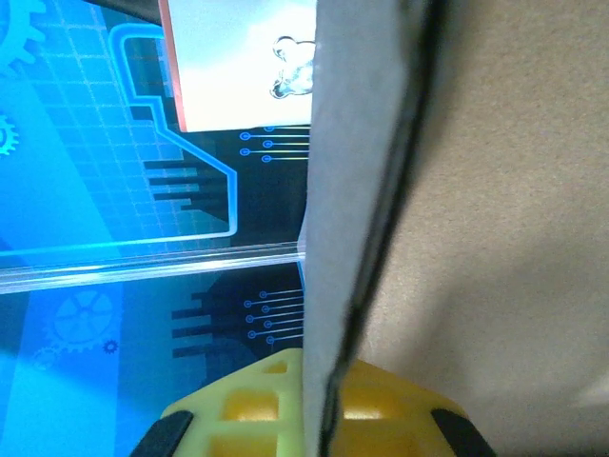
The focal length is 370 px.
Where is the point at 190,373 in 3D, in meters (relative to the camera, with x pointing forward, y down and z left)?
(0.771, 0.294, 0.239)

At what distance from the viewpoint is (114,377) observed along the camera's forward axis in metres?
0.746

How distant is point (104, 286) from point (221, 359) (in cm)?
32.0

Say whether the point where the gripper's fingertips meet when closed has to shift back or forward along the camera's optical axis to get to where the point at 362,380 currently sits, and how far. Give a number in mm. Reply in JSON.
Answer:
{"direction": "back", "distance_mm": 19}

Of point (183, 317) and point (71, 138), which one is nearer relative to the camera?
point (71, 138)

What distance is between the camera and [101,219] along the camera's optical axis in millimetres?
730

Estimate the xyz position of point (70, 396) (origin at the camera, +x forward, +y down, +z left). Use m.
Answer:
(0.716, 0.319, 0.457)

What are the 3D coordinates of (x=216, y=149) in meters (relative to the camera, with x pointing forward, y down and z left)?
(0.632, -0.140, 0.152)

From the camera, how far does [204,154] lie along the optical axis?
63.6 centimetres

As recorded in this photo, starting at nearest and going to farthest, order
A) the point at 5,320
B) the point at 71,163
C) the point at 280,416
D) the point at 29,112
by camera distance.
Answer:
the point at 280,416
the point at 29,112
the point at 71,163
the point at 5,320

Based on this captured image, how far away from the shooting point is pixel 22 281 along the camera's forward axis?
797mm

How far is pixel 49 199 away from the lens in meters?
0.656

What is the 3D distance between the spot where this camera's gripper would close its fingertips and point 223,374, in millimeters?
755

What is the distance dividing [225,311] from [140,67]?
1.786 ft

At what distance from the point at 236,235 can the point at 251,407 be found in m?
0.807

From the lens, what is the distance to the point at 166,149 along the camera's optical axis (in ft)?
2.005

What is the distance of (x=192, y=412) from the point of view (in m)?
0.064

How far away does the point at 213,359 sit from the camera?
79.3 cm

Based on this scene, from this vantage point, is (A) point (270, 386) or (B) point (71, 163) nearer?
(A) point (270, 386)

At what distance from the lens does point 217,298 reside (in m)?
0.868

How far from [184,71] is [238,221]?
23.56 inches

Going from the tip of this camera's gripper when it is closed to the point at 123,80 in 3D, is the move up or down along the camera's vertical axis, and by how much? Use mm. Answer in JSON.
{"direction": "up", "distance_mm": 239}

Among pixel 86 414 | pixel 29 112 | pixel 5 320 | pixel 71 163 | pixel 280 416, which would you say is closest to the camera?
pixel 280 416

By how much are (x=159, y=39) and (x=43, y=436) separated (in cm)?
71.7

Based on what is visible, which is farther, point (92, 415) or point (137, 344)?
point (137, 344)

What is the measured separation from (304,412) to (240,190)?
0.691 meters

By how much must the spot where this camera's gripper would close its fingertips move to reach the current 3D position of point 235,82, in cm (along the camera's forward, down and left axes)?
(15.5, -13.5, 4.8)
